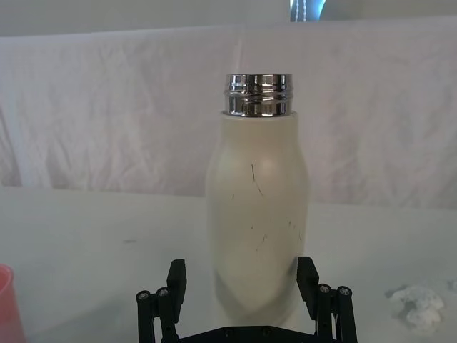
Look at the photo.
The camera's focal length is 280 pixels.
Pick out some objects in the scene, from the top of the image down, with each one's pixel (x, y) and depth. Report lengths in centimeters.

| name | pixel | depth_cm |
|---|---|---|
| white cloth | [375, 102] | 50.0 |
| cream metal bottle | [257, 187] | 15.5 |

